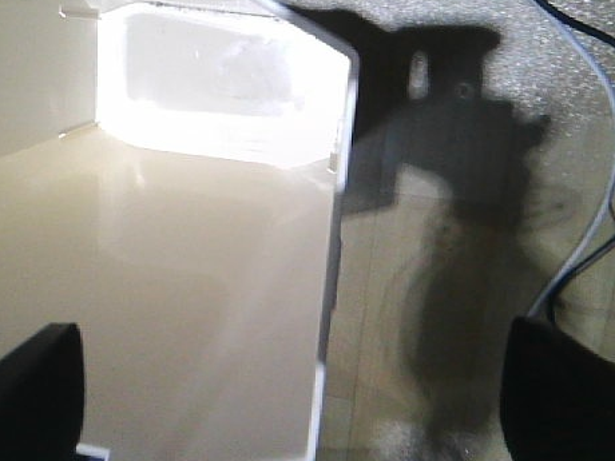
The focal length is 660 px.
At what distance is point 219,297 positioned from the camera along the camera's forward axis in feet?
1.203

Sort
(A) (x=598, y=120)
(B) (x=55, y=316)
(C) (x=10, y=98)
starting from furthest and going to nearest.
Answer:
(A) (x=598, y=120) → (C) (x=10, y=98) → (B) (x=55, y=316)

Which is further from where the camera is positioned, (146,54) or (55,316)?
(146,54)

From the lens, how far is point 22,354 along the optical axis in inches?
3.55

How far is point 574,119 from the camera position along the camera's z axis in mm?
650

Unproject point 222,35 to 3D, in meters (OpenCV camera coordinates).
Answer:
(-0.085, -0.198, 0.663)

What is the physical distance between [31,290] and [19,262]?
0.120 feet

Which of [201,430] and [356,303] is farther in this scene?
[356,303]

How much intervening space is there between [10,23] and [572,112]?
0.504m

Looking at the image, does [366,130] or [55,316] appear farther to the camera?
[366,130]

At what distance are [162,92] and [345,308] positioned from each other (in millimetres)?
305

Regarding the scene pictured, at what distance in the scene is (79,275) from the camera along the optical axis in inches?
15.21

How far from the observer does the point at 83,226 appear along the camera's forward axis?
1.483 feet

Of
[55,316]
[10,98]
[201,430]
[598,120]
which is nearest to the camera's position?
[201,430]

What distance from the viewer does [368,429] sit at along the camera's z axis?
0.781m

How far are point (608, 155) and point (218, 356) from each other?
0.499 meters

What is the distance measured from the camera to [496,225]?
691 mm

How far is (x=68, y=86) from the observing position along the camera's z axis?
1.995ft

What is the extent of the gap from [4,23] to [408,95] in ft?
1.231

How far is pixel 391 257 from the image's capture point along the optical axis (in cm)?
71.1

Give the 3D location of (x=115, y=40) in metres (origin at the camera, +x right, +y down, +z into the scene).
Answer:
(-0.196, -0.195, 0.672)

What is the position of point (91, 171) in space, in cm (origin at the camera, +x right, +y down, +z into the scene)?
(-18.2, -5.0, 55.7)

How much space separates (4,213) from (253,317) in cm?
21.4
